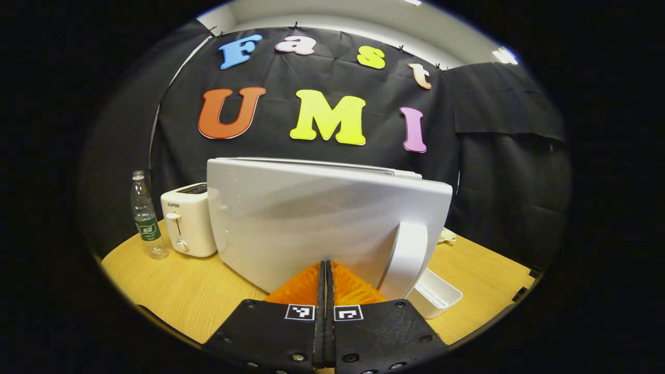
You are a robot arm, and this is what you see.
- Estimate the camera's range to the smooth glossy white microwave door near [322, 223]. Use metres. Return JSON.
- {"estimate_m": 0.144}
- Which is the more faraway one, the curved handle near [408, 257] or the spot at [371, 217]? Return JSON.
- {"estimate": "spot at [371, 217]"}
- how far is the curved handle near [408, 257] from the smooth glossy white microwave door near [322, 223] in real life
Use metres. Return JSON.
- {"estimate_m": 0.079}
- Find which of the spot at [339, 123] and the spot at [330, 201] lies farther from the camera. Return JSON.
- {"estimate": "spot at [339, 123]"}
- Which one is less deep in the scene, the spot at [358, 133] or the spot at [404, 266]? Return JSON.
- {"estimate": "spot at [404, 266]"}
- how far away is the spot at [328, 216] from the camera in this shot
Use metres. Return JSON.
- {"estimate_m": 0.141}
